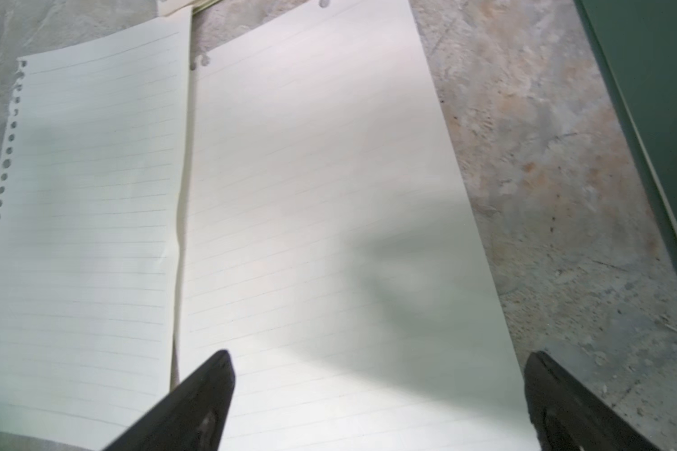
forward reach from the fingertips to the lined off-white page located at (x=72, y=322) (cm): 7.7
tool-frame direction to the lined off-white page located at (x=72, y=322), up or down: down
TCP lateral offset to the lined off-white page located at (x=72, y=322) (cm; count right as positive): -19.7
